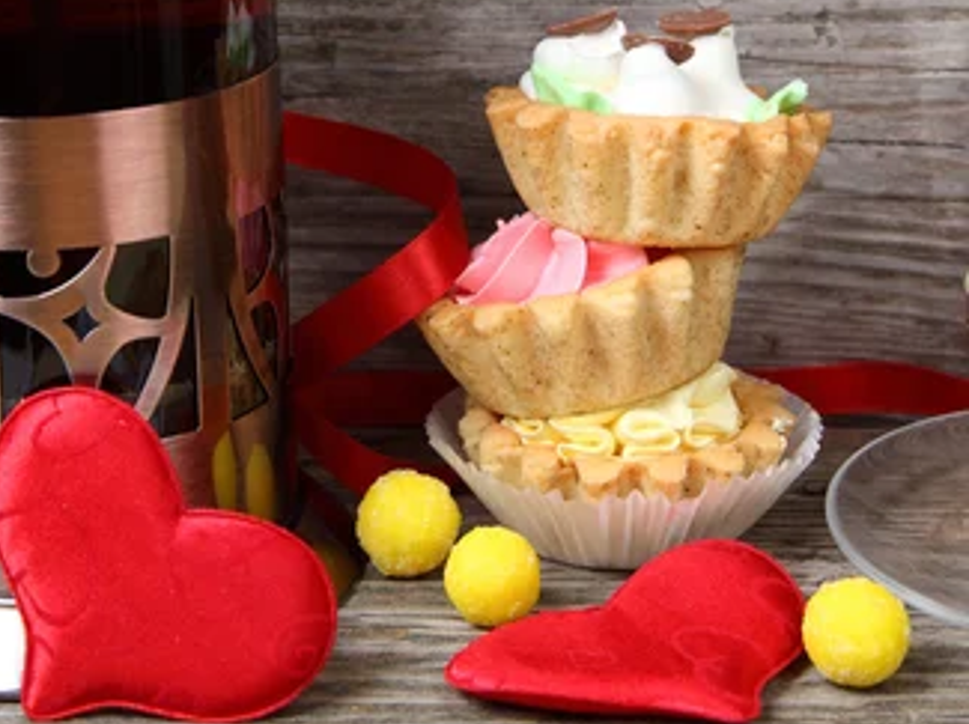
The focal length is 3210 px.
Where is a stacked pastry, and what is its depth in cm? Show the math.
Location: (624, 296)
Endpoints: (594, 558), (666, 16)
Size in the image = sqrt((666 - 594)^2 + (558 - 16)^2) = 547 px
Actual size: about 10.4 cm
Depth = focal length * actual size / size in the image = 3210 * 10.4 / 547 = 61.0 cm
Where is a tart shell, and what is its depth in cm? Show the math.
Location: (654, 171)
Endpoints: (502, 159), (806, 180)
Size in the image = sqrt((806 - 502)^2 + (180 - 159)^2) = 305 px
Actual size: about 5.7 cm
Depth = focal length * actual size / size in the image = 3210 * 5.7 / 305 = 60.0 cm
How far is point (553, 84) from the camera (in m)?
0.62
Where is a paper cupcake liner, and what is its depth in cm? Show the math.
Location: (630, 513)
Endpoints: (469, 490), (809, 466)
Size in the image = sqrt((809 - 469)^2 + (490 - 466)^2) = 341 px
Actual size: about 6.5 cm
Depth = focal length * actual size / size in the image = 3210 * 6.5 / 341 = 61.2 cm
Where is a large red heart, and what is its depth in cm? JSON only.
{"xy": [144, 576], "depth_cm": 56.8}
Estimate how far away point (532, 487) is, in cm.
60.4
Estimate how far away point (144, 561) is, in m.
0.57
